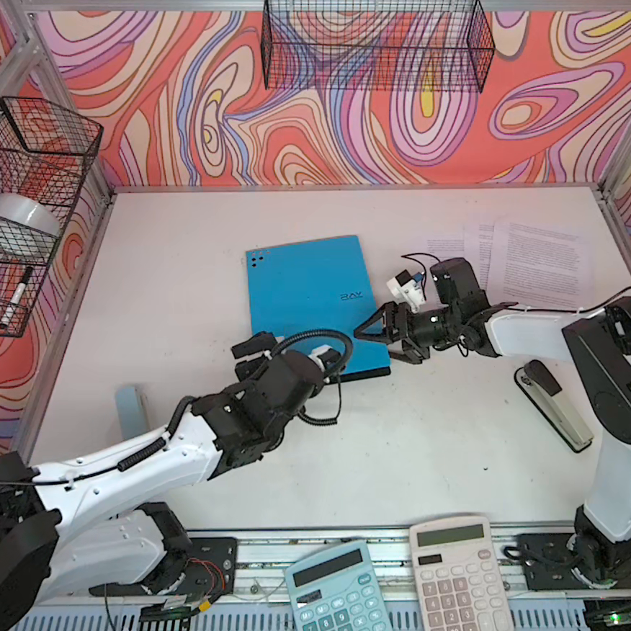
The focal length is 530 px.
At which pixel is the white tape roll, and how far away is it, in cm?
(32, 212), 75.6 cm
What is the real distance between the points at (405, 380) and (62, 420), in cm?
58.6
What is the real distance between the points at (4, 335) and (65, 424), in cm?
25.8
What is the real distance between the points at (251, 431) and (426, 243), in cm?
64.8
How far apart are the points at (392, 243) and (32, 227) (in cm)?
67.9
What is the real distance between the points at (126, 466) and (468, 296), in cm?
51.9
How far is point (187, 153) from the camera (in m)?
1.204
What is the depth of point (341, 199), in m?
1.277
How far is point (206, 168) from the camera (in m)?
1.234
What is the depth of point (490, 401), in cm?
90.9
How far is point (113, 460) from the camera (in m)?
0.490
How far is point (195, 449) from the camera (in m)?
0.544
